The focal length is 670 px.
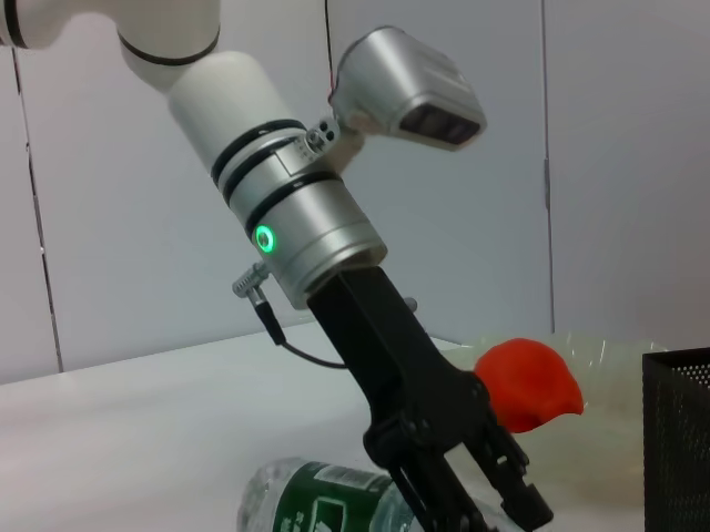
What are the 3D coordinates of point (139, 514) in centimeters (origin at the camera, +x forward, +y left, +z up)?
(44.5, 14.6, -16.3)

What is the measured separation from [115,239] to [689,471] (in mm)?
708

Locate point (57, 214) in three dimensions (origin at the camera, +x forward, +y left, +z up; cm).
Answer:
(80.4, 36.2, 6.3)

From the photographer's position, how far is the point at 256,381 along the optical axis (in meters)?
0.715

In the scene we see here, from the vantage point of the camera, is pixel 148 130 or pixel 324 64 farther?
pixel 324 64

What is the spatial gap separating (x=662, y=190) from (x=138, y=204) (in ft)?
1.984

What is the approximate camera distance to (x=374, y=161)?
90.7 centimetres

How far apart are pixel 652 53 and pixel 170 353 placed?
641 millimetres

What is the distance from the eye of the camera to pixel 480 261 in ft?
2.454

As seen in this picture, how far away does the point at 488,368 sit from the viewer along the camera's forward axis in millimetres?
509

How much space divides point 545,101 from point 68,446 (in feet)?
1.728

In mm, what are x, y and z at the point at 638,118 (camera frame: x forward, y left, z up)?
(556, -226, 123)

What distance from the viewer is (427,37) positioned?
776mm

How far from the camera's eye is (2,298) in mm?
782

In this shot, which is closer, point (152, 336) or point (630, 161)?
point (630, 161)

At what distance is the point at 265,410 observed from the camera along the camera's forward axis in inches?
24.65

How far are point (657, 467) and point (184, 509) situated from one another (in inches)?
11.51

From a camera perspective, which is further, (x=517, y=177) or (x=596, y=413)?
(x=517, y=177)

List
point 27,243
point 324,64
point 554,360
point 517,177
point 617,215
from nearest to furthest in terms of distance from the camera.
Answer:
point 554,360
point 617,215
point 517,177
point 27,243
point 324,64

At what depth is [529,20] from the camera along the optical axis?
0.642 m

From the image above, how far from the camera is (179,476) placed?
0.498 metres

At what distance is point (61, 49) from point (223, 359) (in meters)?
0.408

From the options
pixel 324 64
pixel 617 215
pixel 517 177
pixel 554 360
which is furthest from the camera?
pixel 324 64
